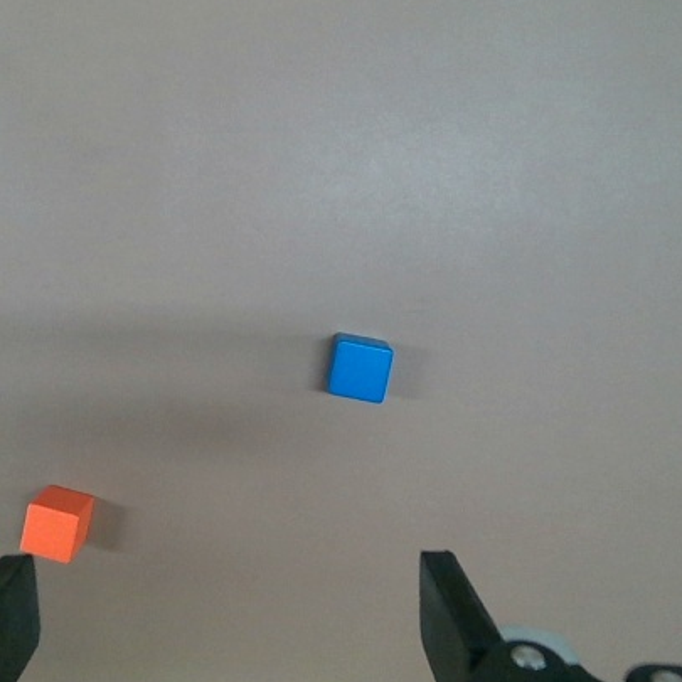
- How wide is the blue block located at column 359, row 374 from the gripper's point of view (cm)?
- about 5.0cm
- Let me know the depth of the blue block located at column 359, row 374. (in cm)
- about 57.5cm
